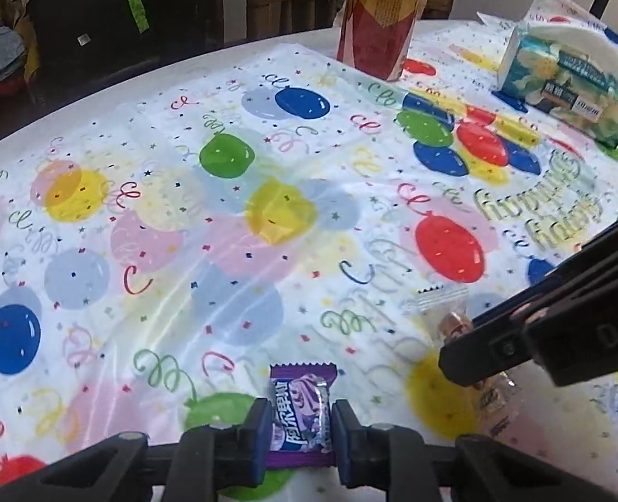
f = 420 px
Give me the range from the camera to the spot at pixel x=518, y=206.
0.282 m from the camera.
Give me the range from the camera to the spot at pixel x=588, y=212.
0.295 m from the camera.
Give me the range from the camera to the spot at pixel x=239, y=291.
0.209 m from the camera.
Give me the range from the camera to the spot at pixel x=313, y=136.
0.302 m from the camera.
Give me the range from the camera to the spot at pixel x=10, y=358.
0.168 m from the camera.
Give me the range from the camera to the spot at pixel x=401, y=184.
0.276 m from the camera.
